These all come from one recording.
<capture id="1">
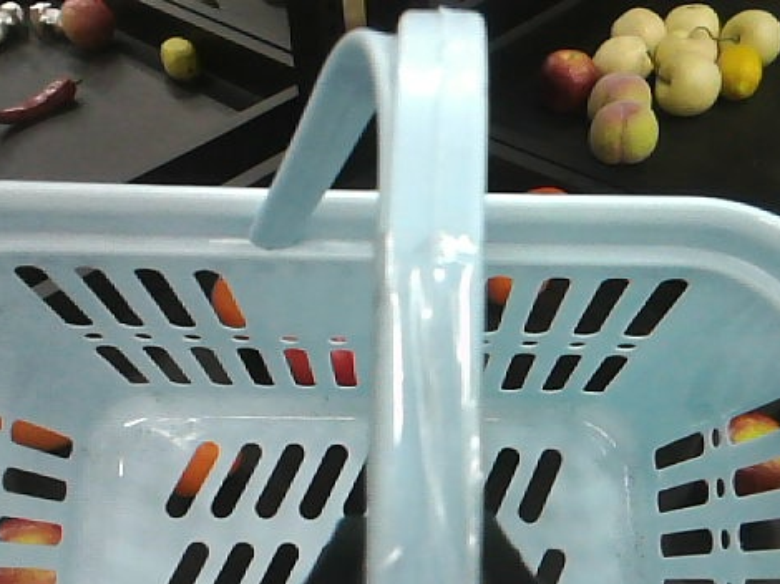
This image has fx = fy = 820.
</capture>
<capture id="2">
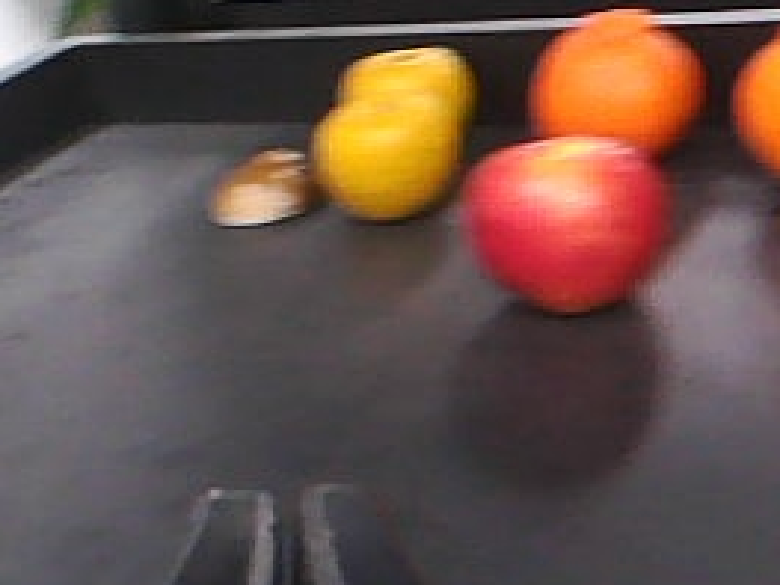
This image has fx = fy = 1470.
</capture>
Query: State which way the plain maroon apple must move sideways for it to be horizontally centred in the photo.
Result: left
